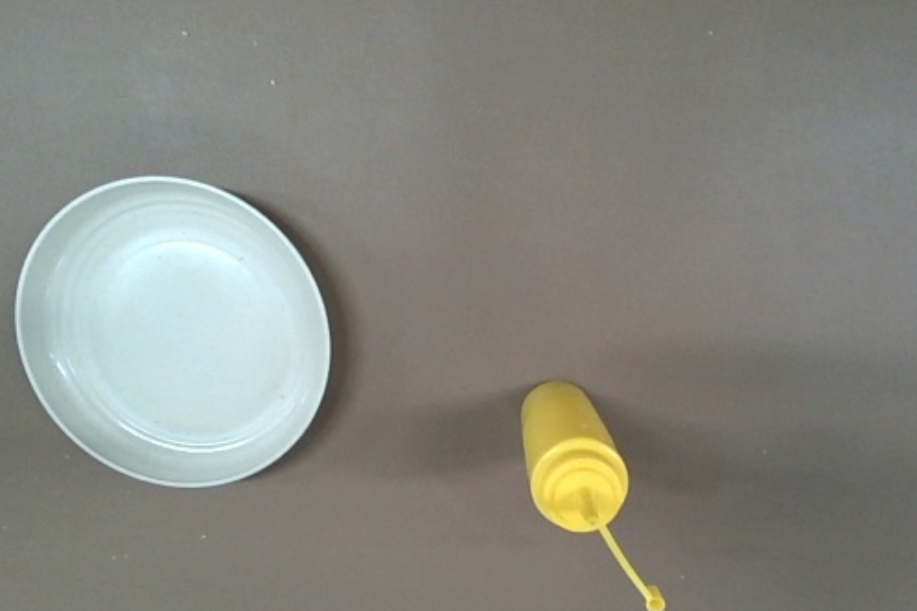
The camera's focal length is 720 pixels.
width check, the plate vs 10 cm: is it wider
yes
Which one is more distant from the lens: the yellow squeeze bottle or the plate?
the plate
